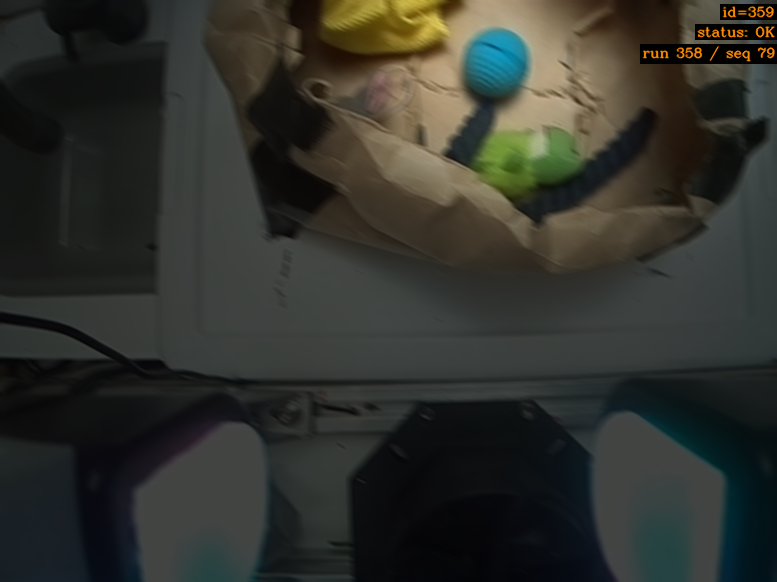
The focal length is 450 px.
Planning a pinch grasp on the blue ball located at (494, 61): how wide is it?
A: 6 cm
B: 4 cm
B
